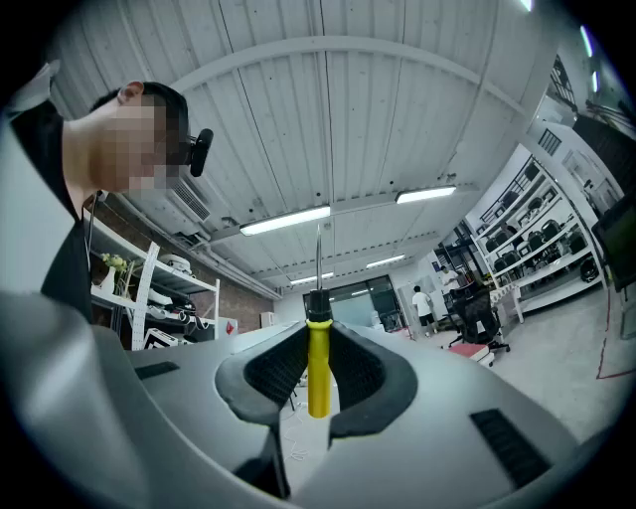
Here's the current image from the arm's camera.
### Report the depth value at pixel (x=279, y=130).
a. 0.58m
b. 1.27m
b

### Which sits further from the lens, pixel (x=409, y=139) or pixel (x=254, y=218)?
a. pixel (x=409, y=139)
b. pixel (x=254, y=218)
b

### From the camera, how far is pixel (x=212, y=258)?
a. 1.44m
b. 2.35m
b

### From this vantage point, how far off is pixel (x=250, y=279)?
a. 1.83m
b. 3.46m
b

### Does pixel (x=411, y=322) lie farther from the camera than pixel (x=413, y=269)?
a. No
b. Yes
a

